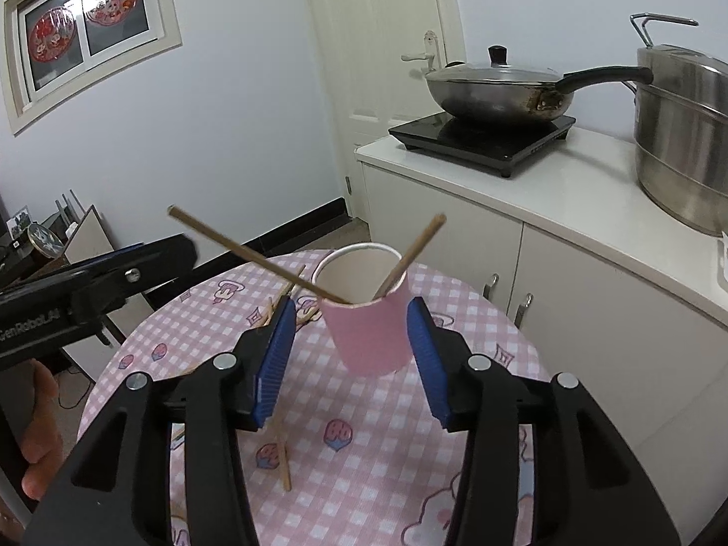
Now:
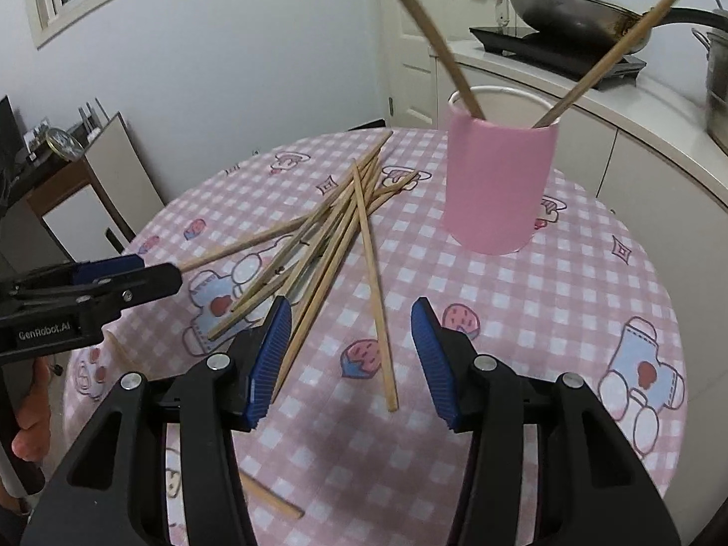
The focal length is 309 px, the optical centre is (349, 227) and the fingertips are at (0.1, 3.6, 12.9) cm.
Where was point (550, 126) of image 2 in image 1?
[386, 296]
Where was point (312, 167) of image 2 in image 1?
[245, 297]
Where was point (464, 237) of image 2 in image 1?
[350, 364]
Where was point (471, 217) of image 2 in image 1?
[353, 352]
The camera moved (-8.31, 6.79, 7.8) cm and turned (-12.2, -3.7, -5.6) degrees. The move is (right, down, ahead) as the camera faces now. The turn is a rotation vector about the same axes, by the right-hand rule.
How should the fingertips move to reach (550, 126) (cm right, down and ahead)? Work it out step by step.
In image 1: (386, 296)
Lens distortion: too large to triangulate
Depth by eye ≈ 15.2 cm
Right of the camera ≈ 12.3 cm
Down from the camera ≈ -6.1 cm
From the fingertips = (right, down, depth) − fingertips = (12.3, -6.1, 15.2) − (0.1, 3.6, 12.9) = (12.2, -9.7, 2.3) cm
Between the fingers? no
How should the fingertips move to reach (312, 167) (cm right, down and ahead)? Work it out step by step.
In image 1: (245, 297)
Lens distortion: too large to triangulate
Depth by eye ≈ 36.1 cm
Right of the camera ≈ -4.4 cm
Down from the camera ≈ -7.2 cm
From the fingertips = (right, down, depth) − fingertips = (-4.4, -7.2, 36.1) − (0.1, 3.6, 12.9) = (-4.5, -10.8, 23.2) cm
Between the fingers? no
